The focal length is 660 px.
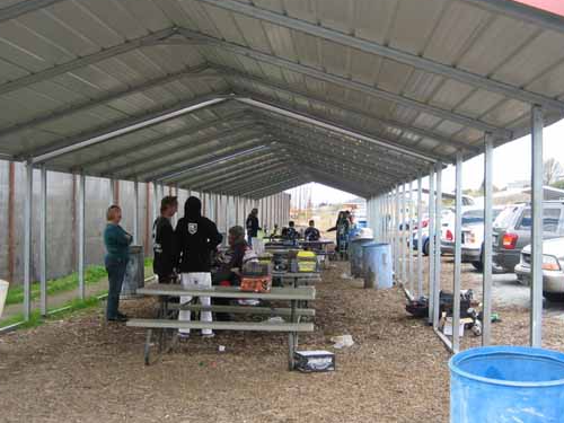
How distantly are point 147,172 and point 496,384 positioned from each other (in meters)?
11.5

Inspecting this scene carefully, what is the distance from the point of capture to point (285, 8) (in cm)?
488

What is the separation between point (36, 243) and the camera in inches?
541

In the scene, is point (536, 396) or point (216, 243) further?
point (216, 243)

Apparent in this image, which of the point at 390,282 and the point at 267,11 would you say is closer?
the point at 267,11

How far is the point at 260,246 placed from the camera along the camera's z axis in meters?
16.5

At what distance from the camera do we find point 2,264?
12.2 meters

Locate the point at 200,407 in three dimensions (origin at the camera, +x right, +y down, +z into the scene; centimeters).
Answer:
(-66, 160, 544)

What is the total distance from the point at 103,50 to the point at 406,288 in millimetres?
9244

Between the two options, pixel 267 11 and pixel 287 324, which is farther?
pixel 287 324

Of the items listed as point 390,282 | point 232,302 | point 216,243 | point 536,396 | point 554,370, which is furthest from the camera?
point 390,282

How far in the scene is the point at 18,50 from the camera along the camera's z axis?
19.9 feet

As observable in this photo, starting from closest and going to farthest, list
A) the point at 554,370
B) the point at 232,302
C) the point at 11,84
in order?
the point at 554,370 < the point at 11,84 < the point at 232,302

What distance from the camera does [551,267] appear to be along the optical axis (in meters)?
10.6

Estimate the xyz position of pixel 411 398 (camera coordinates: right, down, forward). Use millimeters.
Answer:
(1101, 1596, 5640)

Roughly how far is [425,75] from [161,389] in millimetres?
3577

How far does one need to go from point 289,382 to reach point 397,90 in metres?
2.91

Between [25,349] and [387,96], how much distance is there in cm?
504

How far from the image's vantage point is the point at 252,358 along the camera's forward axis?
723 cm

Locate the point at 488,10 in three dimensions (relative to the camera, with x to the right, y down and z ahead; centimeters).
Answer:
(104, -101, 329)

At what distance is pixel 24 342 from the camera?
26.8ft

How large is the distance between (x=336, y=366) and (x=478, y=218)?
14.5 meters

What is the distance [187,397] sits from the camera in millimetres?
5742
